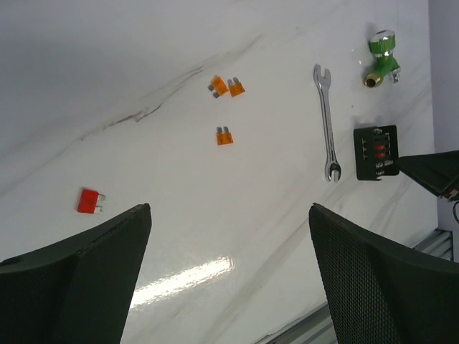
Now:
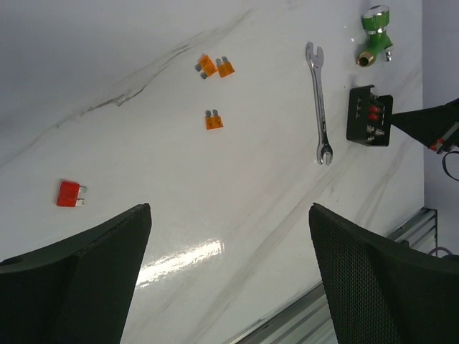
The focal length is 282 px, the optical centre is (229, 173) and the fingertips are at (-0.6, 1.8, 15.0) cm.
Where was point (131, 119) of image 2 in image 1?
[148, 134]
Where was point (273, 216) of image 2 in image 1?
[281, 231]
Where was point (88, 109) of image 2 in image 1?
[109, 124]
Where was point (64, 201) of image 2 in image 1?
[84, 208]
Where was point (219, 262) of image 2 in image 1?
[227, 274]
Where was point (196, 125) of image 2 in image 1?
[207, 140]
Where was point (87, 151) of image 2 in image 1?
[106, 162]
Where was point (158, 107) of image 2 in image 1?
[172, 123]
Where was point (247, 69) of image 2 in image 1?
[258, 89]
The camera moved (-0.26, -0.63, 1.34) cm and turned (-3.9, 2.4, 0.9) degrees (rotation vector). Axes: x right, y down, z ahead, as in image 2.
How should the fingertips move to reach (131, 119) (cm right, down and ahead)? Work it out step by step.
Match in image 1: (148, 134)
Lens distortion: small
Corrected for the turn = (148, 134) rotated by (3.9, -2.4, -0.9) degrees = (133, 115)
Parallax in y = 115 - 119 = -4 px, too small to triangulate
Depth: about 24.2 cm
Right of the camera = (x - centre x) * depth / focal length = (131 - 229) * 24.2 / 282 = -8.4 cm
Down from the camera = (y - centre y) * depth / focal length = (119 - 173) * 24.2 / 282 = -4.6 cm
Offset = (right, down, depth) - fingertips = (-8.4, -4.6, 24.2) - (-0.6, 1.8, 15.0) = (-7.8, -6.4, 9.2) cm
Would the fingertips close on that exact spot? no
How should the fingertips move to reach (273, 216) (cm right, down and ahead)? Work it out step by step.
Match in image 1: (281, 231)
Lens distortion: small
Corrected for the turn = (281, 231) rotated by (3.9, -2.4, -0.9) degrees = (269, 210)
Parallax in y = 210 - 216 = -6 px, too small to triangulate
Depth: about 35.8 cm
Right of the camera = (x - centre x) * depth / focal length = (273 - 229) * 35.8 / 282 = 5.6 cm
Down from the camera = (y - centre y) * depth / focal length = (216 - 173) * 35.8 / 282 = 5.5 cm
Offset = (right, down, depth) - fingertips = (5.6, 5.5, 35.8) - (-0.6, 1.8, 15.0) = (6.2, 3.7, 20.8) cm
Would the fingertips close on that exact spot? no
